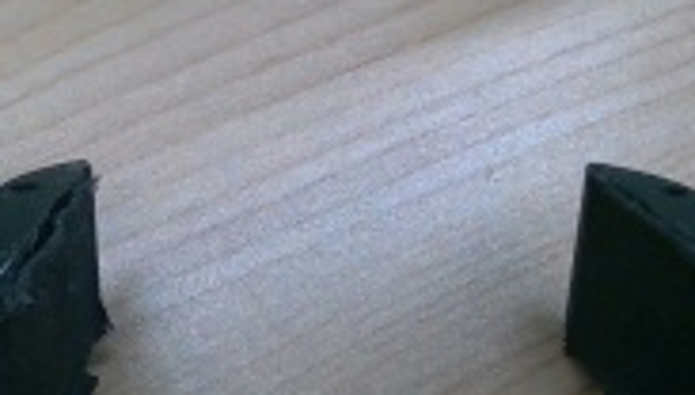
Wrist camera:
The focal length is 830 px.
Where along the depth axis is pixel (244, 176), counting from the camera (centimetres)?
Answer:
11.8 cm.
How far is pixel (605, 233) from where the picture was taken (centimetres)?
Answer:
Somewhere near 8.9 cm.
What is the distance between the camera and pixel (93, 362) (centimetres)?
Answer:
10.3 cm from the camera.
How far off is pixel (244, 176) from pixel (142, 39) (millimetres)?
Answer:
~30 mm
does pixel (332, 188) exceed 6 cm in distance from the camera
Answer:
yep
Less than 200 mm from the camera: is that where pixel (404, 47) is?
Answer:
yep
